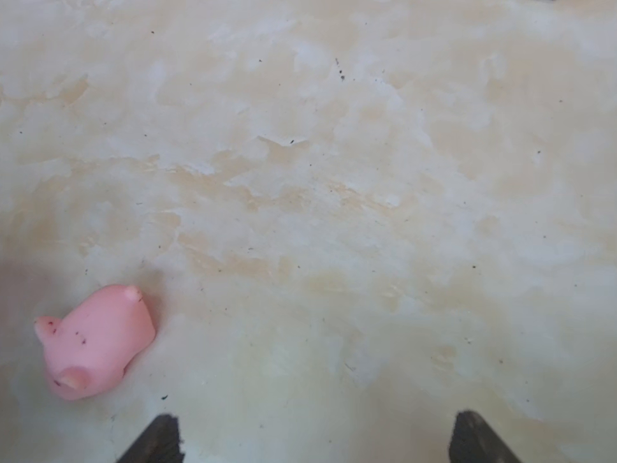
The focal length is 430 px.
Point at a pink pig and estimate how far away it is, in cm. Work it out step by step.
Pixel: (106, 330)
Endpoints: (81, 303), (114, 386)
Span in the image = sqrt((114 - 81)^2 + (386 - 303)^2) = 89 px
Physical span: about 3.4 cm
Distance = focal length * physical span / span in the image = 430 * 3.4 / 89 = 16.4 cm
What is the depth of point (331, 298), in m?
0.180
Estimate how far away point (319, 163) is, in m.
0.205
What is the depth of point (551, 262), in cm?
16.9
